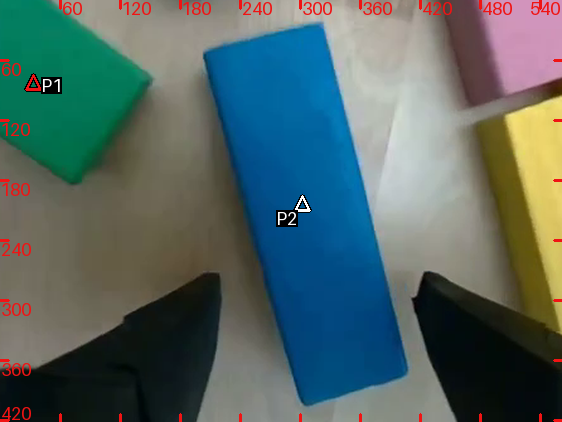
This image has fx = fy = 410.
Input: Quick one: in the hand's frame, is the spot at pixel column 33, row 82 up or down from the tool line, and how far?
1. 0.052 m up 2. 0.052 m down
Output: 1. 0.052 m up
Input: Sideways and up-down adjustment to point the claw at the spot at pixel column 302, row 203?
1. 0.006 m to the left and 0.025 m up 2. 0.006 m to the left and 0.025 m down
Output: 1. 0.006 m to the left and 0.025 m up
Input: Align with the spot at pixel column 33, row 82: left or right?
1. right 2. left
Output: 2. left
